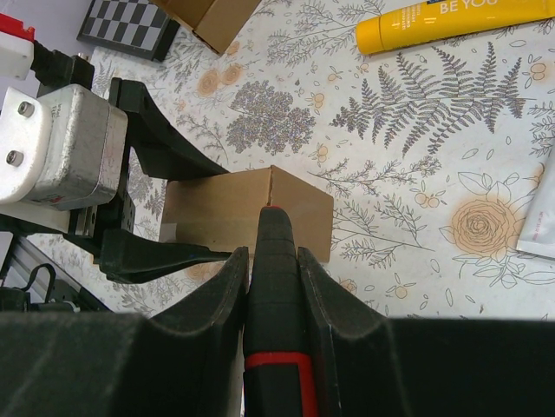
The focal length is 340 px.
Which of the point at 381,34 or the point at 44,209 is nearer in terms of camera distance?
the point at 44,209

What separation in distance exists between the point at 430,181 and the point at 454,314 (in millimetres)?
104

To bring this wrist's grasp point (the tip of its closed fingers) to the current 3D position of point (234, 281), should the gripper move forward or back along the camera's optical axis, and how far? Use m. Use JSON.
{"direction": "back", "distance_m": 0.047}

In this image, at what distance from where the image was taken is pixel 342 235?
306 mm

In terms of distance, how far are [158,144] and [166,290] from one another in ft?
0.79

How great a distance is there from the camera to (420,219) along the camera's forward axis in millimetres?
273

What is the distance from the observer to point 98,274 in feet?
1.65

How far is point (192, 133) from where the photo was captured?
1.472 ft

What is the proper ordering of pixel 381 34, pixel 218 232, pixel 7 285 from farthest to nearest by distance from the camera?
pixel 7 285 → pixel 381 34 → pixel 218 232

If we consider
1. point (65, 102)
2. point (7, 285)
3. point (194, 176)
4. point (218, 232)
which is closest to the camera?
point (65, 102)

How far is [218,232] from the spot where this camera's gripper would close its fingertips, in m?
0.11

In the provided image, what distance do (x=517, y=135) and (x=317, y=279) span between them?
0.756 ft

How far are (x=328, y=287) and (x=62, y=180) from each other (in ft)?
0.32

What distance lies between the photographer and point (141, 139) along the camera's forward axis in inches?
8.68

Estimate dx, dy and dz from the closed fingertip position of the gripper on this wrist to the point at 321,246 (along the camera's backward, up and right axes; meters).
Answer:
(-0.147, -0.010, 0.039)

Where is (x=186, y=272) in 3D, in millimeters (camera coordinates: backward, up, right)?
(-402, -71, -107)

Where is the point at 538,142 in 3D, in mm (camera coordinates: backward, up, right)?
(-239, 50, 186)

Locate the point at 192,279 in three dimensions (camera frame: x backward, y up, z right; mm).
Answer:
(-395, -77, -98)

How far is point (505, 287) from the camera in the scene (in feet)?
0.76

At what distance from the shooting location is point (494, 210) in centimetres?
24.6

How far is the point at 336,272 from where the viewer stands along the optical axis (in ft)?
0.99

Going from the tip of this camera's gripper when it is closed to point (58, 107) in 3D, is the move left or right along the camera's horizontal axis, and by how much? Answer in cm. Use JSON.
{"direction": "left", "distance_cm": 7.9}

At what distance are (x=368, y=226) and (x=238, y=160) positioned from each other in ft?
0.57

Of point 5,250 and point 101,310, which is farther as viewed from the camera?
point 5,250

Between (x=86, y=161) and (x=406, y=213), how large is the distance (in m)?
0.23

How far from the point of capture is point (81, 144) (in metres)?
0.12

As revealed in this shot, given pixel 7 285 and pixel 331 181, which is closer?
pixel 331 181
